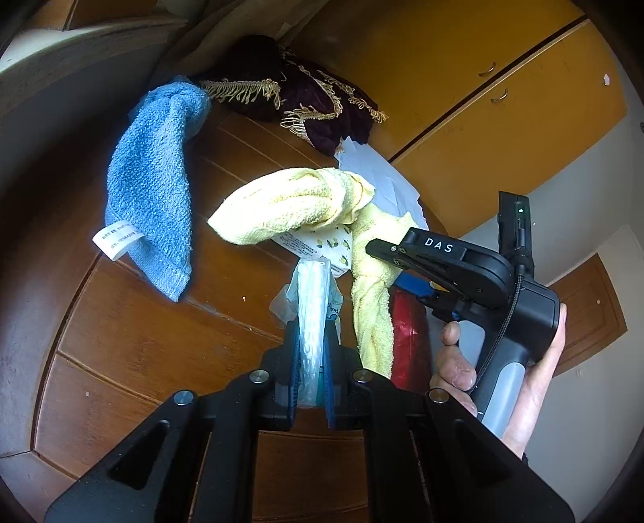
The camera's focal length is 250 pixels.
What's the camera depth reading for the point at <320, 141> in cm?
The camera is 34.3 cm from the point at <320, 141>.
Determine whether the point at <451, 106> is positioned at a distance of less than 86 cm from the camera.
Yes
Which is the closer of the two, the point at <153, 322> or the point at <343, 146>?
That's the point at <153, 322>.
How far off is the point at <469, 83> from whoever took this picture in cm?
It's 38.9 cm away.
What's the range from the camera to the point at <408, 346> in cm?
Looks like 22.0 cm.
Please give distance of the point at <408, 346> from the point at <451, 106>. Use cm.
That's roughly 59.3 cm.
